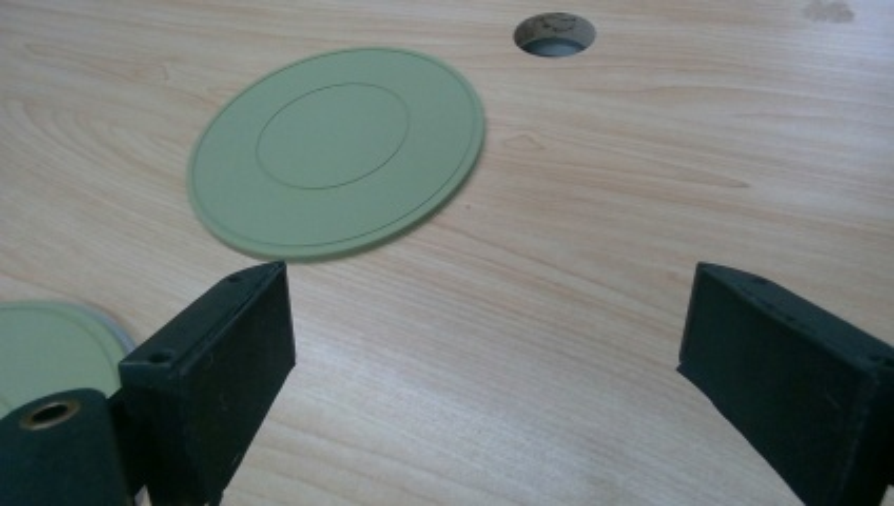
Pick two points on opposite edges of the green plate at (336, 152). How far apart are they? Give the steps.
Real span: about 15.8 cm
Edges: (199, 214), (472, 92)
Span in the image = sqrt((472 - 199)^2 + (214 - 92)^2) = 299 px
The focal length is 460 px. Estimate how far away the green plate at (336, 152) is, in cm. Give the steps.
Distance = focal length * real span / span in the image = 460 * 15.8 / 299 = 24.3 cm
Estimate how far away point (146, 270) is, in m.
0.212
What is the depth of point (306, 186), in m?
0.230
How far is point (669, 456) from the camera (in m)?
0.145
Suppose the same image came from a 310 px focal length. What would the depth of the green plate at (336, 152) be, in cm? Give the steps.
Distance = focal length * real span / span in the image = 310 * 15.8 / 299 = 16.4 cm
